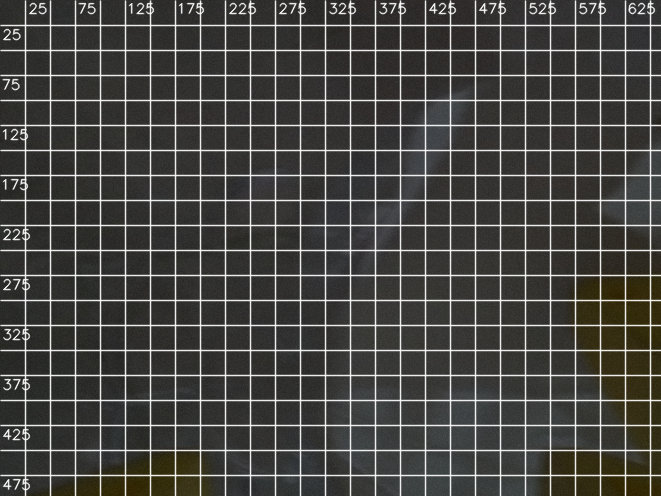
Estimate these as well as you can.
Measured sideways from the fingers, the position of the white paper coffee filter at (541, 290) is 3 centimeters to the right.
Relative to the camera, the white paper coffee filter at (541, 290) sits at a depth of 15 centimeters.
